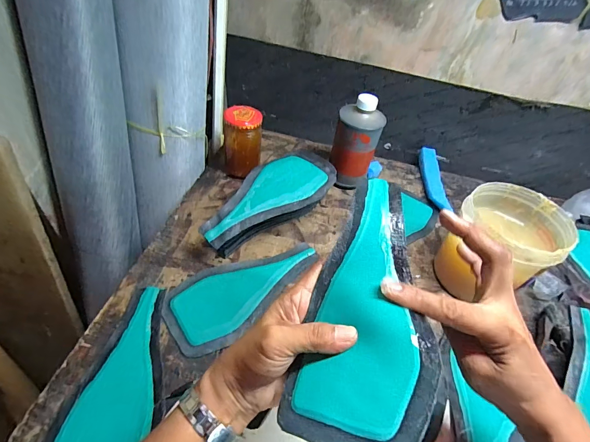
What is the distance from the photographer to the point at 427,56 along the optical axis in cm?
57.7

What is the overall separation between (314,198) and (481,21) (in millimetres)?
389

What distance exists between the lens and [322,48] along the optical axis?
0.62 meters

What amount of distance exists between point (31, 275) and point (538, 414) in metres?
0.70

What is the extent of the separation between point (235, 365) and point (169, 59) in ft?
1.31

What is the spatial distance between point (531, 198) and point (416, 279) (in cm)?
18.2

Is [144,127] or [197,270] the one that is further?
[144,127]

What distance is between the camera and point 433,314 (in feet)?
0.76

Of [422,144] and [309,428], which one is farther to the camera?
[422,144]

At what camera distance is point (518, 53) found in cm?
53.9

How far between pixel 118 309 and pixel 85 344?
0.05 m

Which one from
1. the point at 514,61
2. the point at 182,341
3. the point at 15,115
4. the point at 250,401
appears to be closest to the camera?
the point at 250,401

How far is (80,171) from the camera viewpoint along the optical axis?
466 millimetres

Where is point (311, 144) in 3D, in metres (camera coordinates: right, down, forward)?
(0.035, -0.156, 0.679)

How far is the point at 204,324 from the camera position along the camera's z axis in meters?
0.39

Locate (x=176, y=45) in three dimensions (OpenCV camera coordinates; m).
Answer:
(-0.156, -0.232, 0.437)

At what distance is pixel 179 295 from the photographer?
413mm

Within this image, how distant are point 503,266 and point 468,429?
0.19 m

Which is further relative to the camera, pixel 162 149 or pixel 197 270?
pixel 162 149

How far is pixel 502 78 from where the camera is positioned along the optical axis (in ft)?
1.87

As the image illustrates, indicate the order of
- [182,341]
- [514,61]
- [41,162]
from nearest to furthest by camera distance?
[182,341] → [41,162] → [514,61]

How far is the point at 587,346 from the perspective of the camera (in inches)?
15.51

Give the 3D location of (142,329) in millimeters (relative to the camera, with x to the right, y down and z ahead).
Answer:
(-172, 123, 374)
